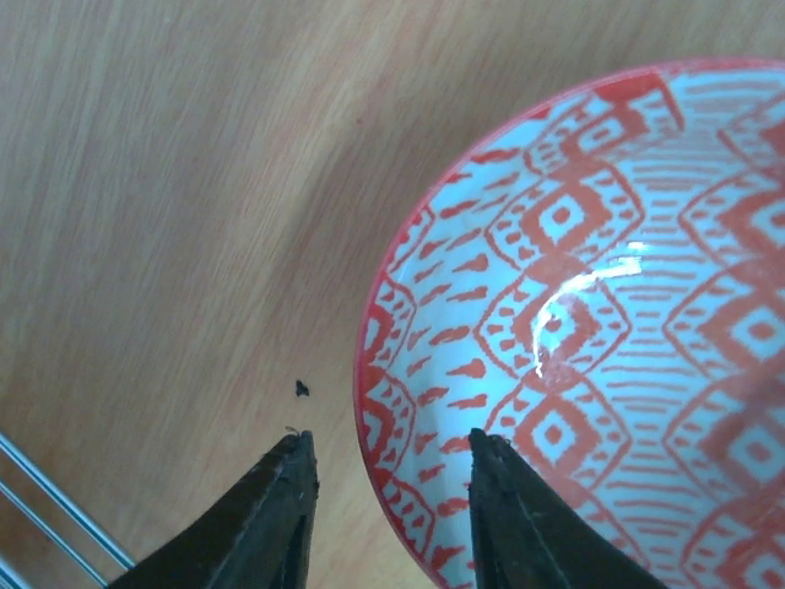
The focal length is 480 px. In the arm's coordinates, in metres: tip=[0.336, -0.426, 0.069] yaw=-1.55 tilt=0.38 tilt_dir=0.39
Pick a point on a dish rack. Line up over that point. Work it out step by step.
Dish rack: pixel (99, 534)
Going straight down, the gripper lands at: (393, 456)
Error right in the picture ≈ -0.117 m
Error up in the picture ≈ -0.065 m
Picture right, in the arm's axes = (cos(yaw), sin(yaw)) = (cos(-1.55), sin(-1.55)) = (0.021, -1.000)
Picture up, in the arm's axes = (-sin(yaw), cos(yaw)) = (1.000, 0.021)
Move = error right × picture right + error up × picture up = -0.117 × (0.021, -1.000) + (-0.065) × (1.000, 0.021) = (-0.067, 0.116) m
Target = tip + move = (0.336, -0.426) + (-0.067, 0.116) = (0.269, -0.310) m
Distance to move = √((-0.067)² + 0.116²) = 0.134 m
Already lined up (within 0.02 m)? 0.134 ≥ 0.02, so no
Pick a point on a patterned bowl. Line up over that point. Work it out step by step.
Patterned bowl: pixel (577, 301)
Going straight down, the gripper lands at: (393, 456)
Error right in the picture ≈ 0.044 m
Error up in the picture ≈ 0.028 m
Picture right, in the arm's axes = (cos(yaw), sin(yaw)) = (cos(-1.55), sin(-1.55)) = (0.021, -1.000)
Picture up, in the arm's axes = (-sin(yaw), cos(yaw)) = (1.000, 0.021)
Move = error right × picture right + error up × picture up = 0.044 × (0.021, -1.000) + 0.028 × (1.000, 0.021) = (0.029, -0.043) m
Target = tip + move = (0.336, -0.426) + (0.029, -0.043) = (0.365, -0.469) m
Distance to move = √(0.029² + (-0.043)²) = 0.052 m
Already lined up (within 0.02 m)? 0.052 ≥ 0.02, so no
